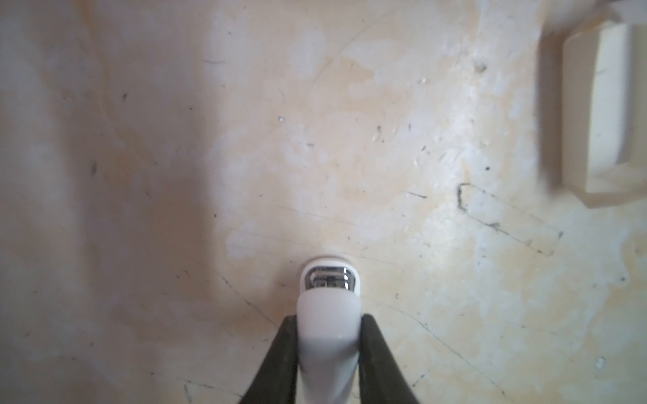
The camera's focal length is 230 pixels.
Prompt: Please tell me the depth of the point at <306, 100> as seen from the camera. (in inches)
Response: I'd say 3.7 inches.

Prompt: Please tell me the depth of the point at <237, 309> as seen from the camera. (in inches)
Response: I'd say 4.6 inches.

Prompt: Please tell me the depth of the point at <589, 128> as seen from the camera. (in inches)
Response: I'd say 3.3 inches.

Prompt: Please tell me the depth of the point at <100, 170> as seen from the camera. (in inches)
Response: I'd say 4.0 inches.

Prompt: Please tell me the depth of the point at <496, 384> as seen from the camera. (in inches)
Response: I'd say 5.1 inches.

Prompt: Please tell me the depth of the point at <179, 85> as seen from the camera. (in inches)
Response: I'd say 3.6 inches.

